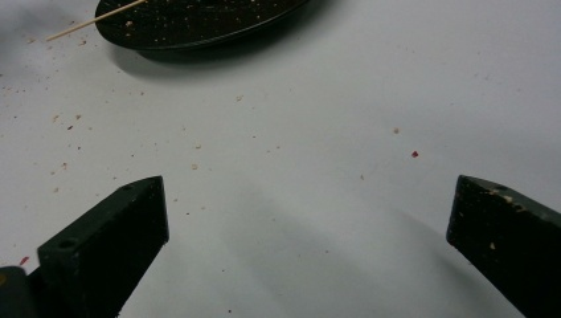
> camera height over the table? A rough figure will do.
0.11 metres
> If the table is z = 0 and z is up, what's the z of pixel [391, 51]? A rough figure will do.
0.00 metres
